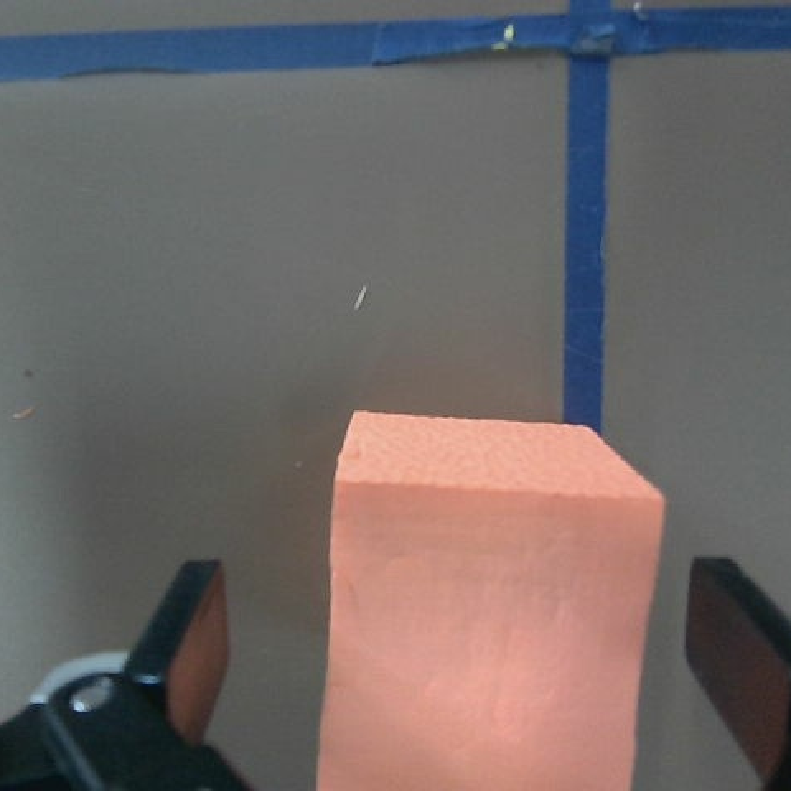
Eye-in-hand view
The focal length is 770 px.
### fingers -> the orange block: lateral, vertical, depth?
6 millimeters to the right, 16 millimeters up, 19 millimeters back

